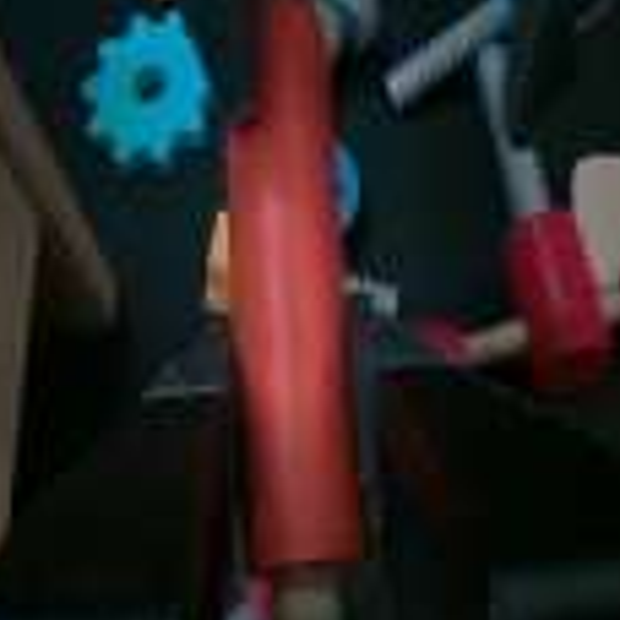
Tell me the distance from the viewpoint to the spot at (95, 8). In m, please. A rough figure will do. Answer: 0.29m
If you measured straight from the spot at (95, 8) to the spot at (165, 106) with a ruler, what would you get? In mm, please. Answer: 51mm
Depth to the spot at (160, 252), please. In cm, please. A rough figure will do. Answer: 26cm
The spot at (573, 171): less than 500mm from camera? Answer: Yes
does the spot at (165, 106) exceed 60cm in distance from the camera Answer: No
